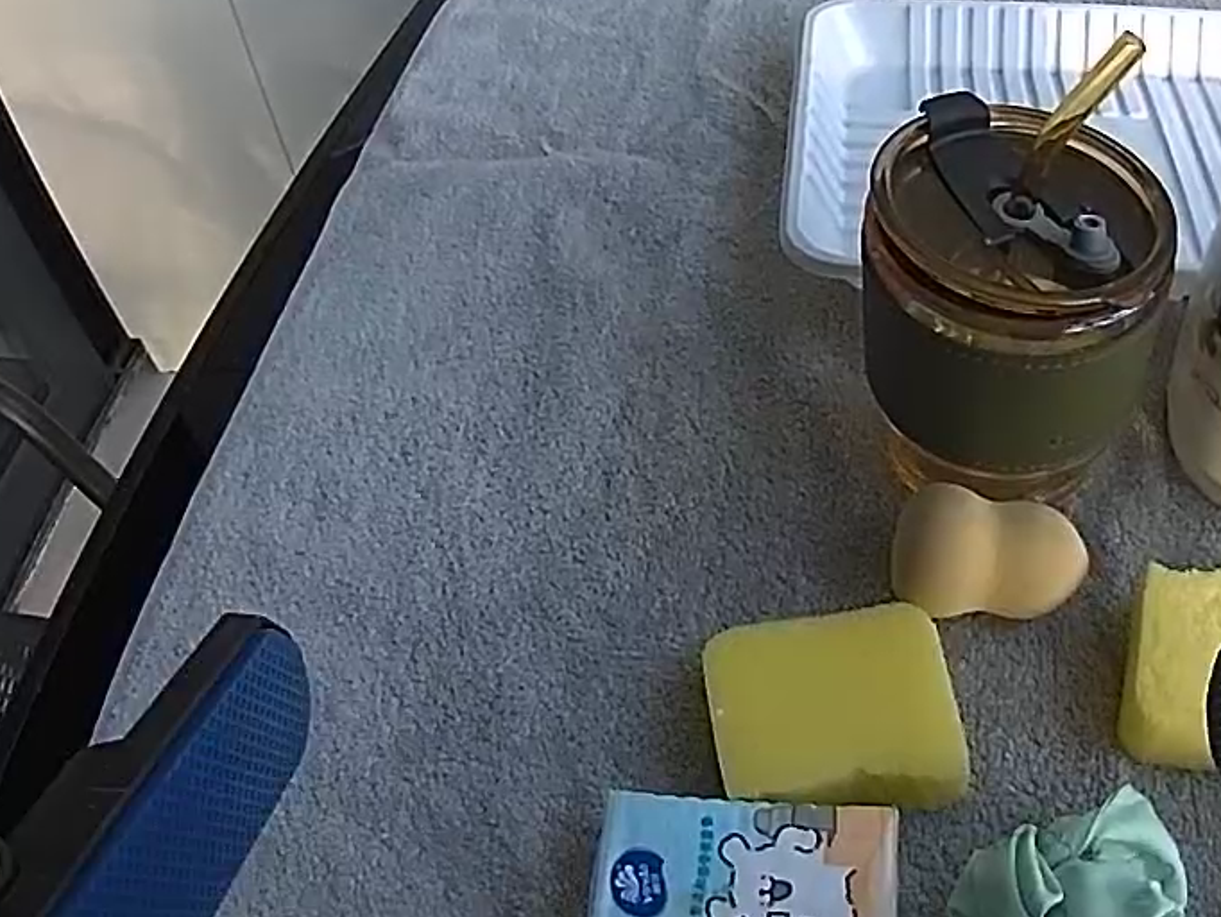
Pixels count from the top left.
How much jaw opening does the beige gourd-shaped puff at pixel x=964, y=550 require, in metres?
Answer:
0.03 m
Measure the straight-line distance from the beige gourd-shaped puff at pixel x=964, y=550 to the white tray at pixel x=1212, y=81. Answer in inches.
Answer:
13 in
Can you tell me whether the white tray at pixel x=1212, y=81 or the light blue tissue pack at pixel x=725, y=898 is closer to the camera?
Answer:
The light blue tissue pack
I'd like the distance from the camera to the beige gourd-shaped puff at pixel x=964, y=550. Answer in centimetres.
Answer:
30 cm
